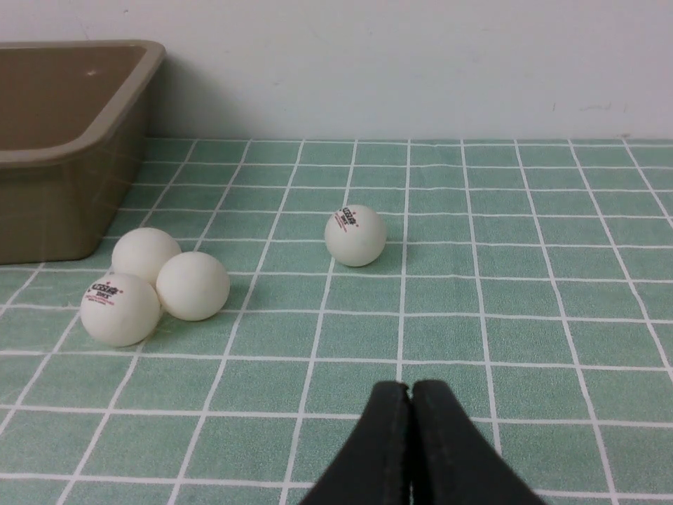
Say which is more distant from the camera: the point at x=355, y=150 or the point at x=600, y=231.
The point at x=355, y=150
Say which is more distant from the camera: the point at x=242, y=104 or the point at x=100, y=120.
The point at x=242, y=104
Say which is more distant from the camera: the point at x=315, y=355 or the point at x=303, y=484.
The point at x=315, y=355
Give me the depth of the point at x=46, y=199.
15.9 in
